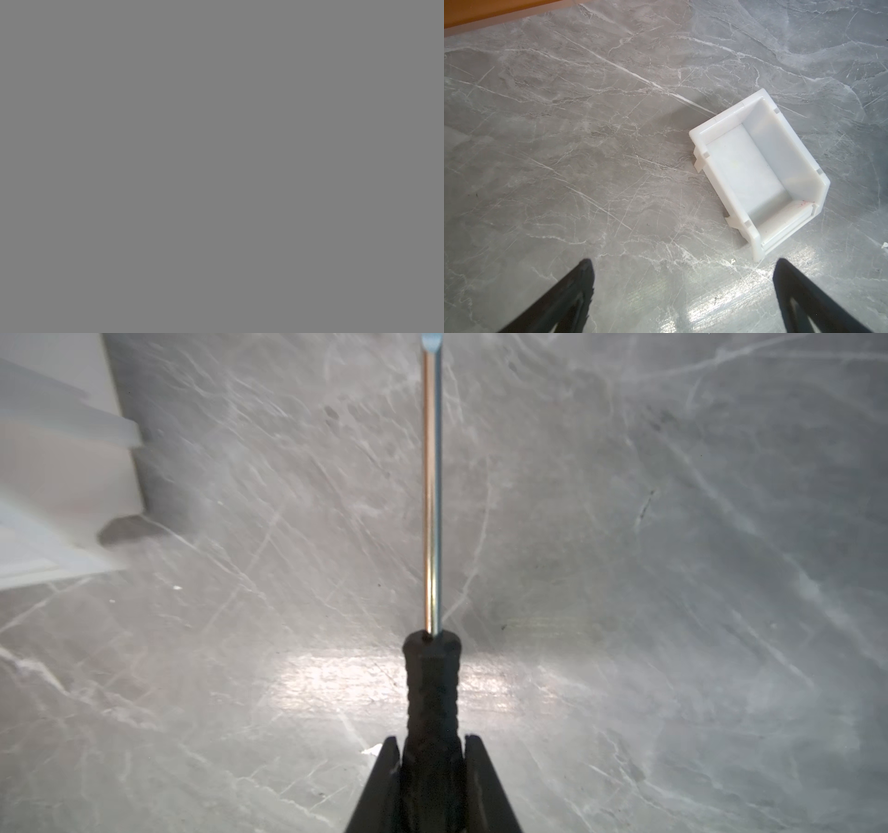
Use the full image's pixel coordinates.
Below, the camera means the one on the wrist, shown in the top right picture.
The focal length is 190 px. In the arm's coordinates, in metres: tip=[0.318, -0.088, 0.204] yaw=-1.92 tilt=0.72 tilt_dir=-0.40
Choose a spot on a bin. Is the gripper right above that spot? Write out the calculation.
Bin: pixel (725, 117)
Spot straight below the gripper: (678, 234)
Error right in the picture ≈ 0.058 m
Error up in the picture ≈ 0.140 m
Picture right, in the arm's axes = (cos(yaw), sin(yaw)) = (cos(-1.92), sin(-1.92)) = (-0.342, -0.940)
Picture up, in the arm's axes = (-sin(yaw), cos(yaw)) = (0.940, -0.342)
Move = error right × picture right + error up × picture up = 0.058 × (-0.342, -0.940) + 0.140 × (0.940, -0.342) = (0.112, -0.102) m
Goal = tip + move = (0.318, -0.088) + (0.112, -0.102) = (0.430, -0.190) m
Length of the move = √(0.112² + (-0.102)²) = 0.151 m
Lined up (within 0.02 m)? 0.151 ≥ 0.02, so no
